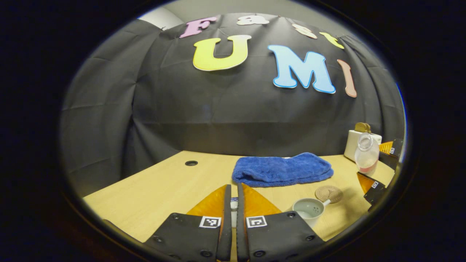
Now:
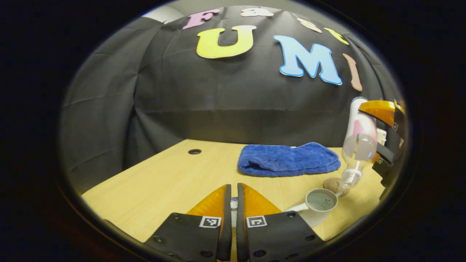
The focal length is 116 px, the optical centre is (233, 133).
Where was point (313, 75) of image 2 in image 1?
[306, 85]
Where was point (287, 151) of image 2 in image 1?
[280, 162]
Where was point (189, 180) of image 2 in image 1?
[186, 191]
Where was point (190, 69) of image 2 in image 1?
[187, 81]
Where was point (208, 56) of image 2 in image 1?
[204, 69]
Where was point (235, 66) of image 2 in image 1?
[230, 78]
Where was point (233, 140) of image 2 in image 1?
[228, 152]
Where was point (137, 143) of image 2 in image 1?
[135, 152]
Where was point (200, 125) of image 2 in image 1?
[196, 137]
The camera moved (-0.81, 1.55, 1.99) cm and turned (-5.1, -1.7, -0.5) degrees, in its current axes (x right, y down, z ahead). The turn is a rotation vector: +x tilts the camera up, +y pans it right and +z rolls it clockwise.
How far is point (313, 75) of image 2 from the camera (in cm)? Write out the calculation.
Match in image 1: (306, 85)
Lens distortion: too large to triangulate
Depth ≈ 41.3 cm
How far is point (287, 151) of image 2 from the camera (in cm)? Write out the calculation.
Match in image 1: (280, 162)
Lens distortion: too large to triangulate
Depth ≈ 38.1 cm
